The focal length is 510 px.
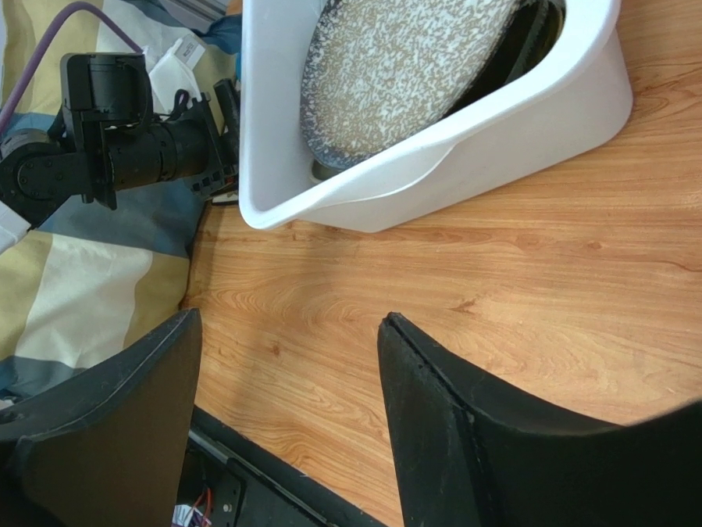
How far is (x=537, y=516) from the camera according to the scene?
2.37 inches

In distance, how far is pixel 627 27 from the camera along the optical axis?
0.40 meters

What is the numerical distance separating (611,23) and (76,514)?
0.29 m

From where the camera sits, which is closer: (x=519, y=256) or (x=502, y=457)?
(x=502, y=457)

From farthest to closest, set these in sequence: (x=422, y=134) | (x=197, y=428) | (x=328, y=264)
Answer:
(x=197, y=428) → (x=328, y=264) → (x=422, y=134)

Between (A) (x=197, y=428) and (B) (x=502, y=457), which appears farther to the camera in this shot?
(A) (x=197, y=428)

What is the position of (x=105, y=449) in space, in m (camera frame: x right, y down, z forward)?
(-0.036, 0.027, 0.070)

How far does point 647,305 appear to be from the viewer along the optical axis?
1.163 feet

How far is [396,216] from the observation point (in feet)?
1.58

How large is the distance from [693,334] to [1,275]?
0.72m

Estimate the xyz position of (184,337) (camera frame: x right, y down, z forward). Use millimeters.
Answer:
(-40, 18, 119)

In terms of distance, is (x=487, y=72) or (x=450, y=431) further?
(x=487, y=72)

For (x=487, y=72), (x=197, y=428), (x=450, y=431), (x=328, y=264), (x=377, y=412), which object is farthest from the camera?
(x=197, y=428)

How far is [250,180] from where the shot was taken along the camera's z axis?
472 millimetres

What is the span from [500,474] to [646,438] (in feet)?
0.07

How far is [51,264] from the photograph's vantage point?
24.99 inches

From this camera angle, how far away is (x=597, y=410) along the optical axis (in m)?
0.36

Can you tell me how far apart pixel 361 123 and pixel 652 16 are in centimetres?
22.3

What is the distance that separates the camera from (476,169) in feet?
1.30

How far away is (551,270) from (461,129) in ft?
0.50

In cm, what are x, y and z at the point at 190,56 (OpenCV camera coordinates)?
(-16.3, -20.9, 49.0)

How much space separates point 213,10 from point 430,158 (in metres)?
0.79

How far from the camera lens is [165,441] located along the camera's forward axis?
0.10 metres
